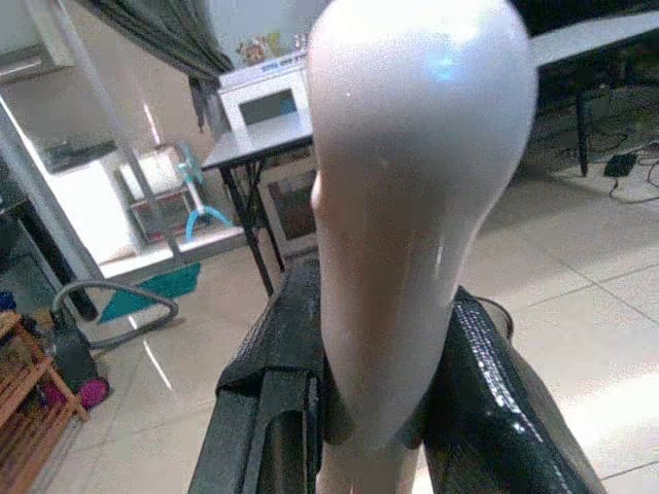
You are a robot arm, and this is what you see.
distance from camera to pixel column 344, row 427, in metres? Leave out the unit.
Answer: 0.067
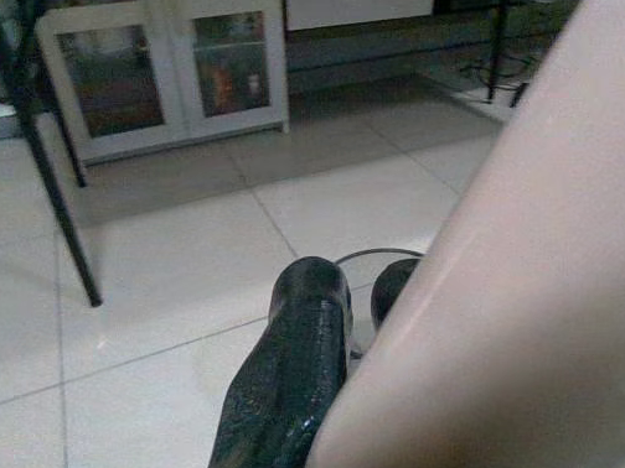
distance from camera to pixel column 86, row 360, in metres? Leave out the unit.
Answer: 0.919
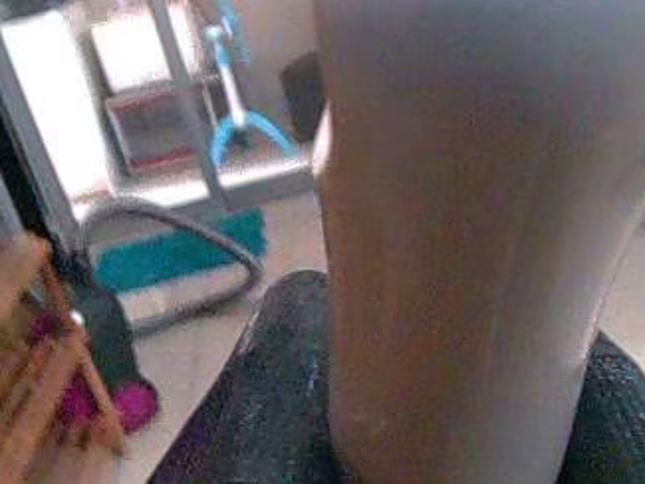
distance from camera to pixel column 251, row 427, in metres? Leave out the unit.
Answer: 0.064
